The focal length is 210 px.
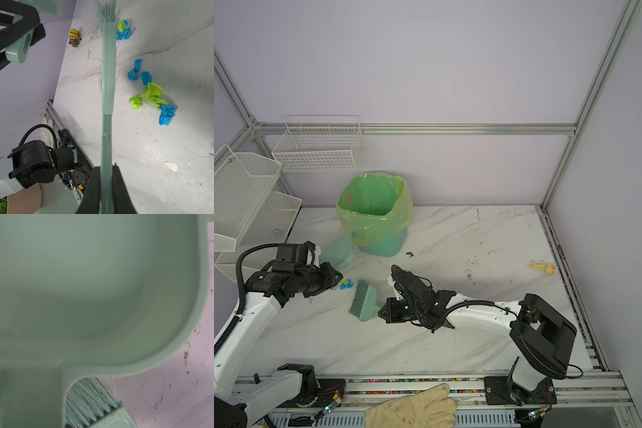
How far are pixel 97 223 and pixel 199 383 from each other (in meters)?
0.53

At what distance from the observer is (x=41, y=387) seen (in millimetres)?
74

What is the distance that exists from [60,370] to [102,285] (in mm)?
49

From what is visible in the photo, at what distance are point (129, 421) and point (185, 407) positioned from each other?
1.279ft

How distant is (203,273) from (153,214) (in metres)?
0.04

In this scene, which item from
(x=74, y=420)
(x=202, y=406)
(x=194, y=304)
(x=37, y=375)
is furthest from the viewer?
(x=202, y=406)

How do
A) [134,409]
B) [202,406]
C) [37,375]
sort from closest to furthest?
[37,375] < [134,409] < [202,406]

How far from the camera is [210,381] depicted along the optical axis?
0.60 m

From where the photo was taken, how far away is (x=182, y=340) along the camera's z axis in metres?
0.09

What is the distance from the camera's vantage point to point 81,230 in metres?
0.10

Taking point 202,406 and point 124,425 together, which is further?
point 202,406

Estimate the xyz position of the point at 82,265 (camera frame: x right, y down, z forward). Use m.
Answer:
(-0.013, -0.026, 0.105)

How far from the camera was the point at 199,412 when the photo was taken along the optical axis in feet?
1.85

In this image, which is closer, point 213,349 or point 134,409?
point 134,409

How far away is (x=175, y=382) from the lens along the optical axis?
0.50 meters

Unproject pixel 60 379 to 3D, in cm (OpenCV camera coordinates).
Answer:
(-1.7, 2.0, 7.7)

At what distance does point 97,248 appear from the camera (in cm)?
10.6

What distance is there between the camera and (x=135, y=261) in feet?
0.37

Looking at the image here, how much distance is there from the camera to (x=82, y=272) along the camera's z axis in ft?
0.35

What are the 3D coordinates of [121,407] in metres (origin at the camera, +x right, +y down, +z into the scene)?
(0.009, 0.061, 0.170)

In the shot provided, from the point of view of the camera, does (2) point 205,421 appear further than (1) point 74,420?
Yes

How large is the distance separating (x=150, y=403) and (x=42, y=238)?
0.40 m
